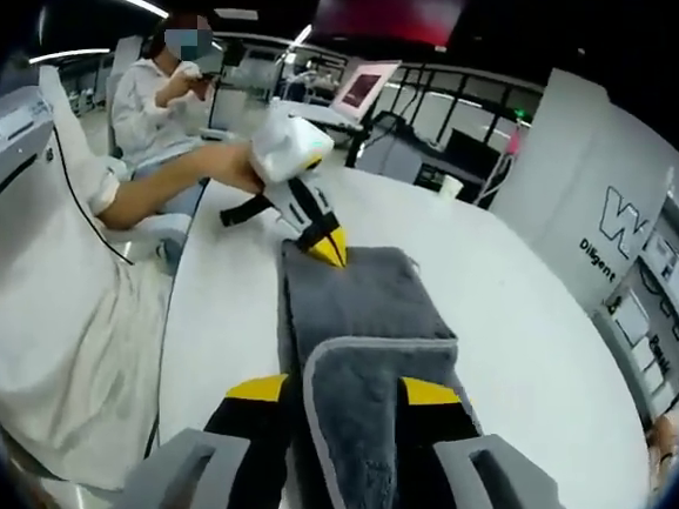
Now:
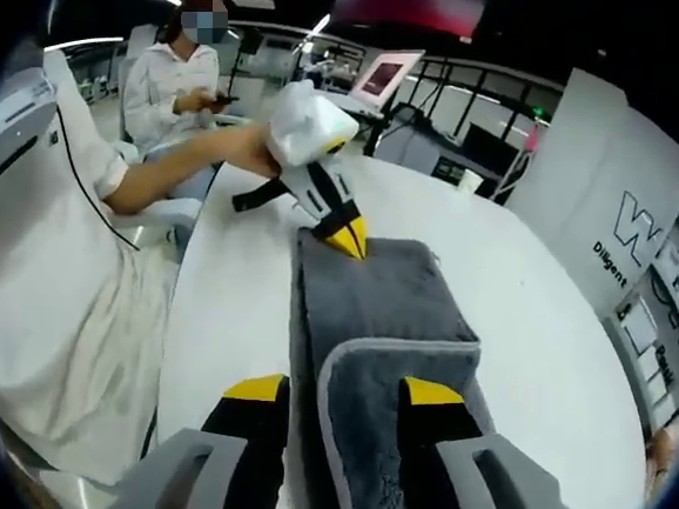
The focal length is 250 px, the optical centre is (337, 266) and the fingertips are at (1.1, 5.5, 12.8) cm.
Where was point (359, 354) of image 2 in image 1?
[339, 352]
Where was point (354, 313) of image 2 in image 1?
[335, 316]
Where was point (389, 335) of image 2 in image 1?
[368, 334]
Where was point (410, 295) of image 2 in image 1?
[389, 298]
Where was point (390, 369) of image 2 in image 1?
[369, 365]
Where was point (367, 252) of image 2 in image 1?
[347, 260]
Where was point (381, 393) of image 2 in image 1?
[360, 385]
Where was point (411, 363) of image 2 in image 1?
[389, 360]
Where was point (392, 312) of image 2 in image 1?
[372, 314]
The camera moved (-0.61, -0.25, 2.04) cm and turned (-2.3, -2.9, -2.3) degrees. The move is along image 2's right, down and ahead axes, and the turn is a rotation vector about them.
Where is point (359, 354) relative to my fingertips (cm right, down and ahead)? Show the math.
In image 1: (339, 352)
Lens distortion: small
With the camera's turn undone = (339, 352) rotated by (2.3, 2.9, 2.3) degrees = (348, 341)
Parallax in y = 341 - 354 = -13 px
Pixels from centre = 341 - 266 = 75 px
Depth = (focal length × move down - pixels from centre × move ahead) / parallax = (250 × (-0.25) - 75 × 2.04) / (-13) = (-62.5 - 153) / (-13) = -215.5 / (-13) = 16.6 cm
Right of the camera ≈ 1.5 cm
Down from the camera ≈ 6.2 cm
From the fingertips = (right, down, depth) - fingertips = (1.5, 6.2, 16.6) - (1.1, 5.5, 12.8) = (0.4, 0.7, 3.8) cm
Between the fingers? no
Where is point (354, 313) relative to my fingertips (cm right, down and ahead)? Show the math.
In image 1: (335, 316)
Lens distortion: small
With the camera's turn undone = (335, 316) rotated by (2.3, 2.9, 2.3) degrees = (346, 306)
Parallax in x = 346 - 354 = -8 px, too small to triangulate
Depth by eye ≈ 21.9 cm
Right of the camera = (x - centre x) × depth / focal length = (354 - 337) × 21.9 / 250 = 1.5 cm
Down from the camera = (y - centre y) × depth / focal length = (313 - 266) × 21.9 / 250 = 4.1 cm
From the fingertips = (right, down, depth) - fingertips = (1.5, 4.1, 21.9) - (1.1, 5.5, 12.8) = (0.4, -1.4, 9.1) cm
Between the fingers? no
